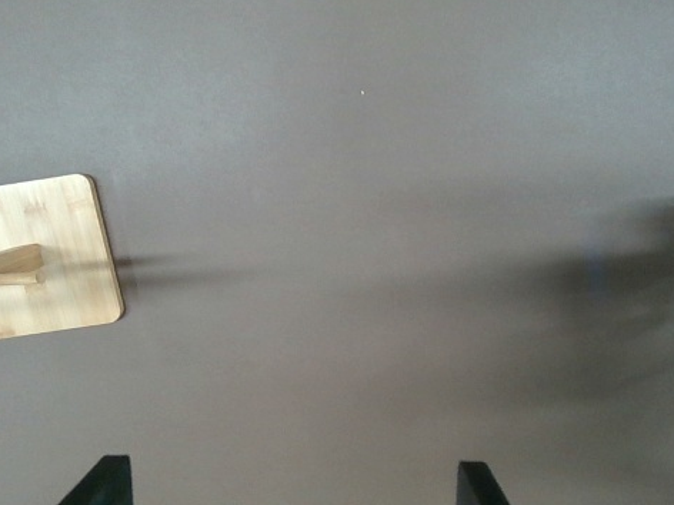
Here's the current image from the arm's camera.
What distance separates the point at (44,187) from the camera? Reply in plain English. Its depth is about 56.6 cm.
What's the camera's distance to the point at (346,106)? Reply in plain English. Its depth is about 57.3 cm.
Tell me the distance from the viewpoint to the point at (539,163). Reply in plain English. Maybe 59.1 cm.
